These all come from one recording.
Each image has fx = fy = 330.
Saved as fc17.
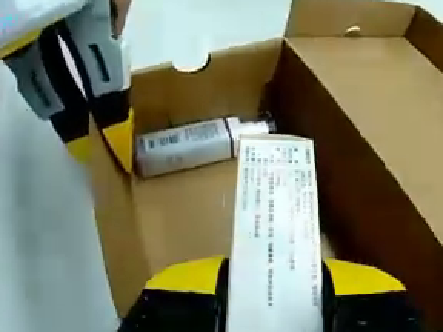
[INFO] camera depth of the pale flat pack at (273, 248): 95 millimeters
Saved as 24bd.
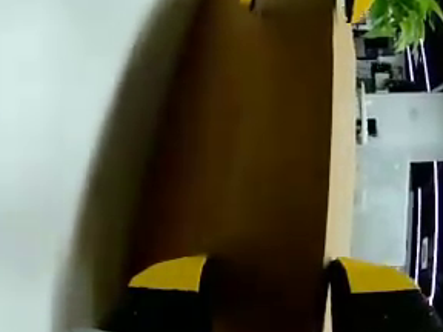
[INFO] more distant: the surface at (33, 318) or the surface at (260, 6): the surface at (260, 6)
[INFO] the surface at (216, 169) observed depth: 137 millimeters
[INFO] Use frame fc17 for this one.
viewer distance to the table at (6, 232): 245 millimeters
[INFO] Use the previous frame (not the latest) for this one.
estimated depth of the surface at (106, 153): 215 millimeters
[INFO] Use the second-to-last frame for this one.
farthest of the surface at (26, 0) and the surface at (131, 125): the surface at (131, 125)
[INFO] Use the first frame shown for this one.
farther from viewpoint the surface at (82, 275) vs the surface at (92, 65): the surface at (82, 275)
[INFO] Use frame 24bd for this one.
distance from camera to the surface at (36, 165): 114 millimeters
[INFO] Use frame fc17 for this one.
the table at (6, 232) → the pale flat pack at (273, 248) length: 263 millimeters
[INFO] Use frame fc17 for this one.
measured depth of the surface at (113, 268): 151 millimeters
